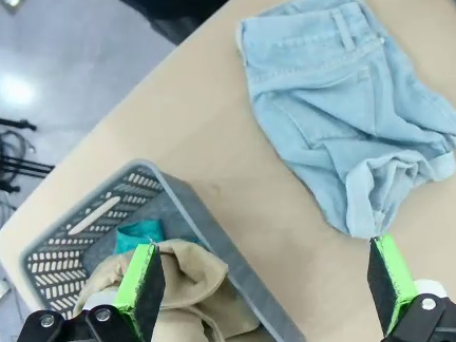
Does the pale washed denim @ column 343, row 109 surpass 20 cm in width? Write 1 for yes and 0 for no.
1
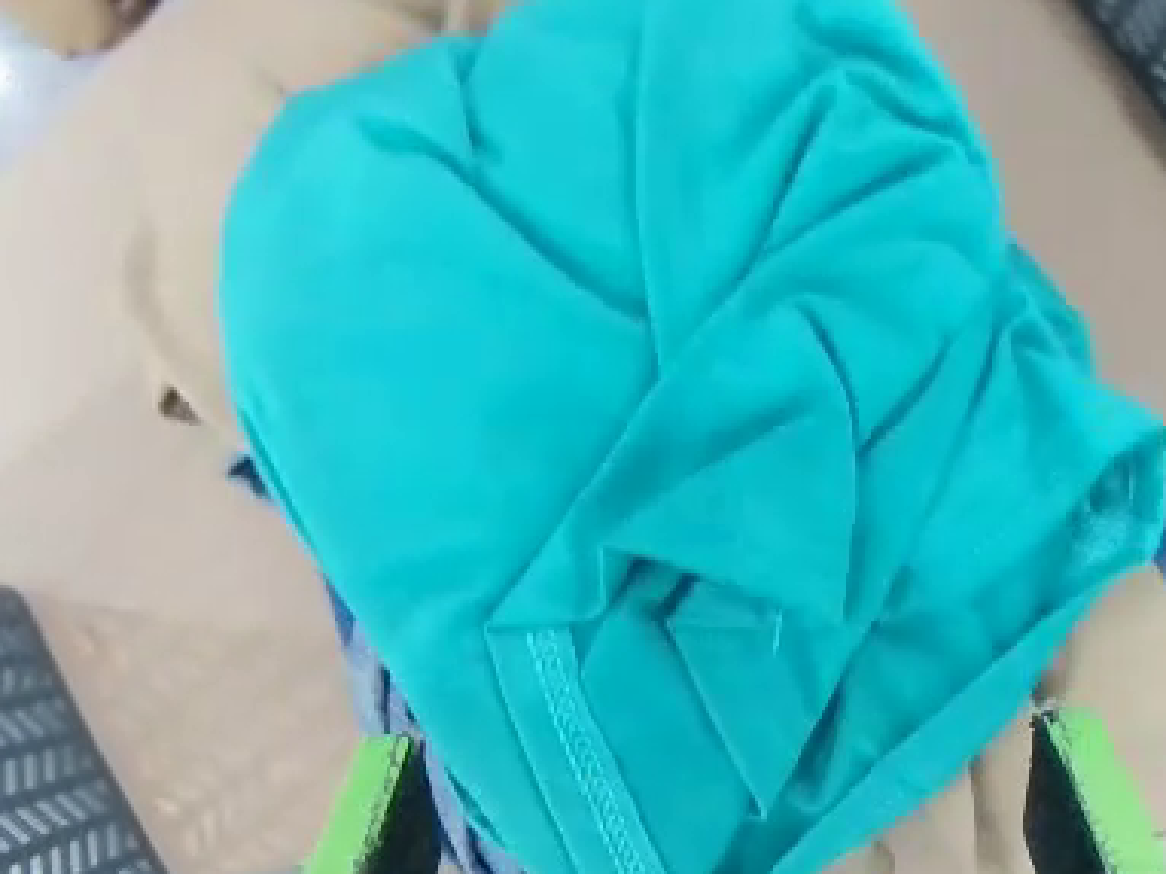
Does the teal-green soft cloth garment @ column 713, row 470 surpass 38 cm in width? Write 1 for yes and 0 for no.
0
